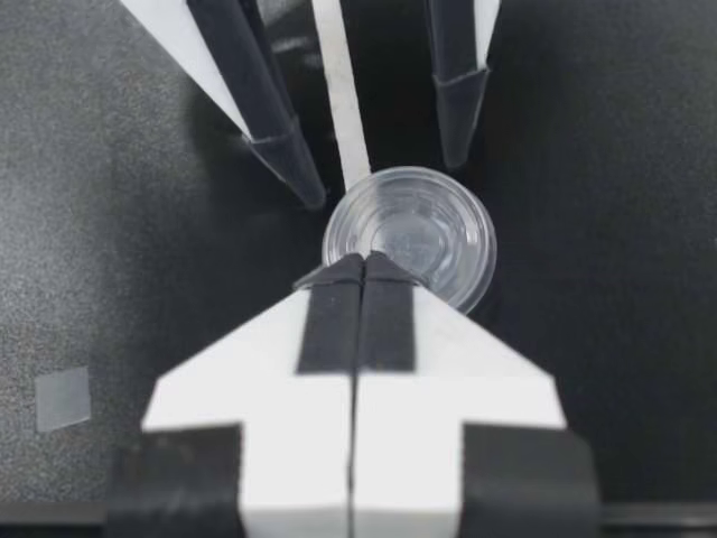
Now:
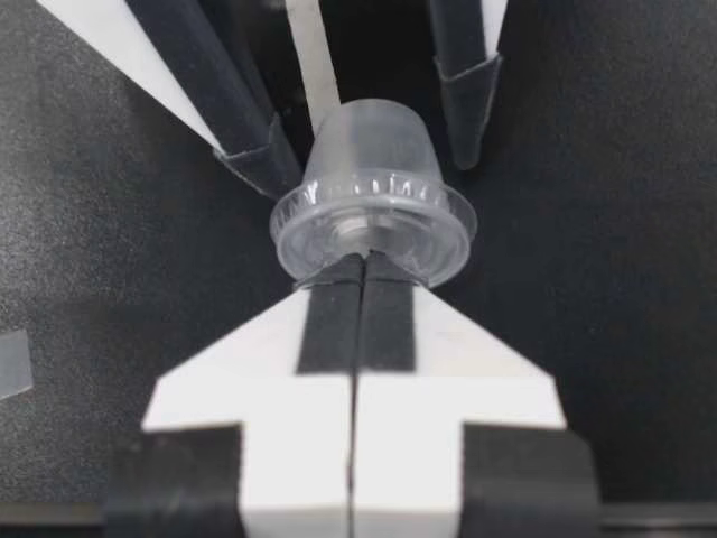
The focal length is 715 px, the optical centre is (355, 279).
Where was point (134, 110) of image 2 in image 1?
[194, 181]
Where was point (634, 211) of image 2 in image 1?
[617, 291]
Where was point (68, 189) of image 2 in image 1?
[133, 246]
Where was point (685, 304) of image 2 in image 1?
[657, 372]
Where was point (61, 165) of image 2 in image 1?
[127, 225]
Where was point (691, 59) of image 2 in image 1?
[667, 169]
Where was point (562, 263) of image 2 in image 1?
[556, 332]
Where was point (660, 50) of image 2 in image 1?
[641, 160]
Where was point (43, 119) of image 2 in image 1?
[114, 185]
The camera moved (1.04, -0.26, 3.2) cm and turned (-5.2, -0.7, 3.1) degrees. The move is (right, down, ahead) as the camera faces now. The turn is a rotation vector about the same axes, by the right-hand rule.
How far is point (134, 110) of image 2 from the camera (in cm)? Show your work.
Same point in image 1: (194, 181)
Lens distortion: small
Corrected for the turn = (194, 181) rotated by (5.2, 0.7, -3.1) degrees = (194, 123)
Shift in x = 194 − 134 = 60 px
Pixels from centre = 194 − 355 = -161 px
Depth = (focal length × move right − pixels from centre × move ahead) ÷ shift = (715 × 1.04 − (-161) × 3.2) ÷ 60 = (743.6 − (-515.2)) ÷ 60 = 1258.8 ÷ 60 = 21.0 cm
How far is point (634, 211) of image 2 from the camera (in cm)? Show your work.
Same point in image 1: (617, 291)
Lens distortion: small
Corrected for the turn = (617, 291) rotated by (5.2, 0.7, -3.1) degrees = (626, 211)
Shift in x = 626 − 634 = -8 px, too small to triangulate
Estimated depth ≈ 17.4 cm
